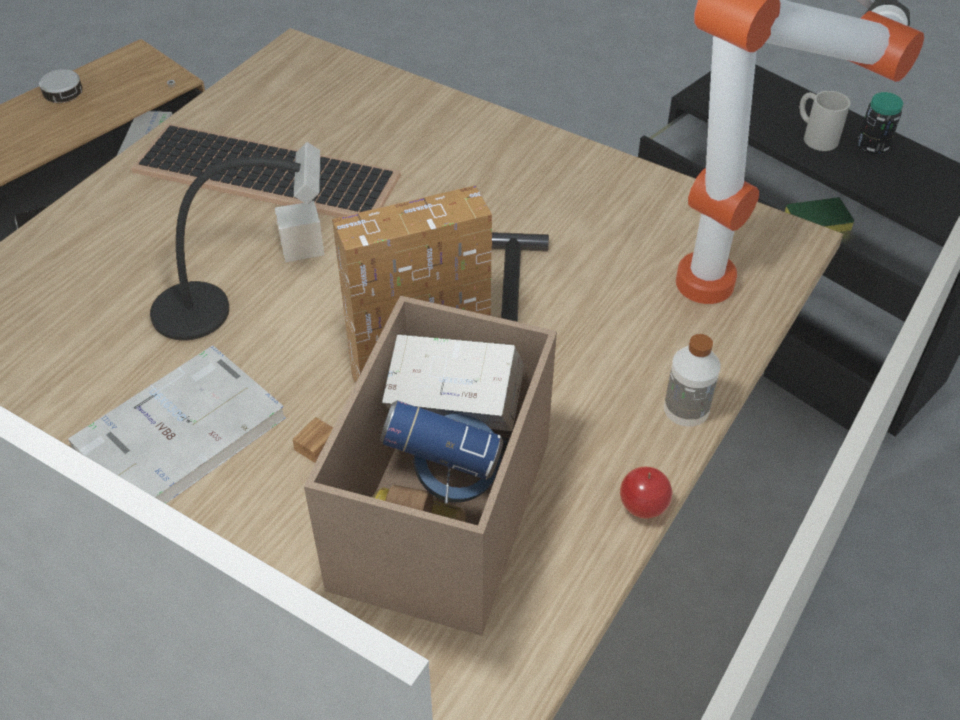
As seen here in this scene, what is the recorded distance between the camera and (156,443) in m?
1.462

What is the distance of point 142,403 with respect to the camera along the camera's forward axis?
59.34 inches

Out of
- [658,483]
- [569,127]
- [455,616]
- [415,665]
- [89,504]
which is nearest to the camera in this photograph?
[415,665]

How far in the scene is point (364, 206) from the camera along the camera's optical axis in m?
1.793

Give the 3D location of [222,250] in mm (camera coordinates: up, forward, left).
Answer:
(172, 1747, 405)

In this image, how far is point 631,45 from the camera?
3.311 metres

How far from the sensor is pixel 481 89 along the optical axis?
10.366ft

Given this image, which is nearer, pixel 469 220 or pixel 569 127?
pixel 469 220

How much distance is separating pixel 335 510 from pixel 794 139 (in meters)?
1.378

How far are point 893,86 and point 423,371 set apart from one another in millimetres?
2365

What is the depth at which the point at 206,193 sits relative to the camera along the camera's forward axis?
1839 mm

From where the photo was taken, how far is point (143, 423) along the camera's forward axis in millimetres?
1484

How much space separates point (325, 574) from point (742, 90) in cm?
77.7

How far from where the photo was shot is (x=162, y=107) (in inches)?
97.93

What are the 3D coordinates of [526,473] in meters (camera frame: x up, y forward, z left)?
(-0.139, 1.358, -0.057)

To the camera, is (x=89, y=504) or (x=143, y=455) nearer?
(x=89, y=504)

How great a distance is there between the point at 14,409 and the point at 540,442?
73.0 cm
